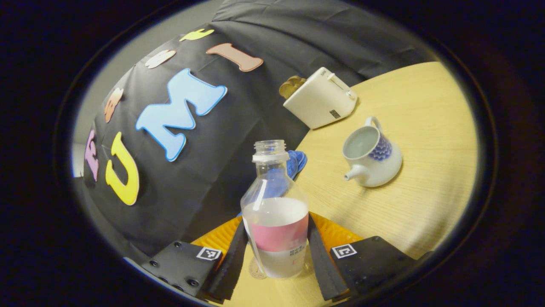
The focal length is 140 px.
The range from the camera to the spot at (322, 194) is 219 millimetres.
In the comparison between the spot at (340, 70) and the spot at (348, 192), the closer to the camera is the spot at (348, 192).
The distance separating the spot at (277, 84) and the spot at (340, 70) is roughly 474 millimetres.
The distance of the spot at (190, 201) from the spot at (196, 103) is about 421 millimetres.
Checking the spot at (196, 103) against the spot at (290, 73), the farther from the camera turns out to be the spot at (290, 73).
